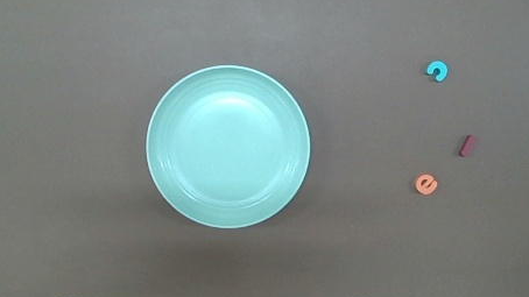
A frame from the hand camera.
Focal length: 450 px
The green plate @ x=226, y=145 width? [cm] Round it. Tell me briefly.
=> My estimate is 20 centimetres.
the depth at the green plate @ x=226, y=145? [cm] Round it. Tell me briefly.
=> It's about 56 centimetres away.
